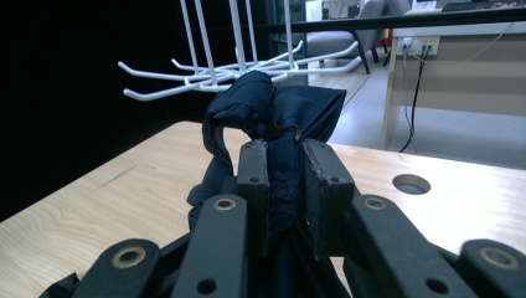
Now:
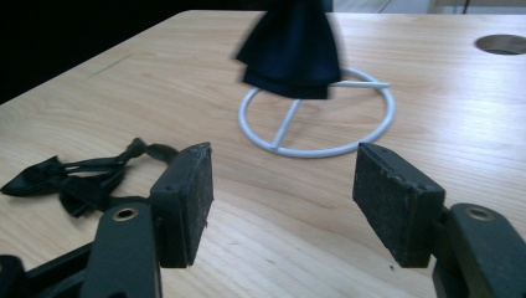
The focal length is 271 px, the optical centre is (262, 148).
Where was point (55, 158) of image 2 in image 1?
[74, 275]
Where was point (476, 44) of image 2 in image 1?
[394, 181]
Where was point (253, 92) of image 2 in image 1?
hidden
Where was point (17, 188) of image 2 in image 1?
out of view
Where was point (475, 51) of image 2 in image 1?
[392, 188]
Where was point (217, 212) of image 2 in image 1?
out of view
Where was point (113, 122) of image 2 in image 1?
[121, 238]
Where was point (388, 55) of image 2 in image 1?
hidden
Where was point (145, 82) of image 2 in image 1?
[147, 198]
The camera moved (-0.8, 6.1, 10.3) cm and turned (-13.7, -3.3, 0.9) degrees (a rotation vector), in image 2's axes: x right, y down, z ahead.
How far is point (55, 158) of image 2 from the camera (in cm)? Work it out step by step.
In image 1: (74, 275)
Lens distortion: small
Without the rotation = (74, 275) rotated by (13.7, 3.3, -0.9) degrees = (111, 202)
Disparity in x = 111 - 55 = 56 px
Pixels from centre = 111 - 262 = -151 px
Depth = (focal length * move right - pixels from centre * move ahead) / disparity = (271 * (-0.8) - (-151) * 10.3) / 56 = (-216.8 - (-1555.3)) / 56 = 1338.5 / 56 = 23.9 cm
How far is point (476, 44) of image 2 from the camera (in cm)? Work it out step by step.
In image 1: (394, 181)
Lens distortion: small
Without the rotation = (394, 181) rotated by (13.7, 3.3, -0.9) degrees = (414, 114)
Disparity in y = 114 - 44 = 70 px
Pixels from centre = 114 - 148 = -34 px
Depth = (focal length * move down - pixels from centre * move ahead) / disparity = (271 * 6.1 - (-34) * 10.3) / 70 = (1653.1 - (-350.2)) / 70 = 2003.3 / 70 = 28.6 cm
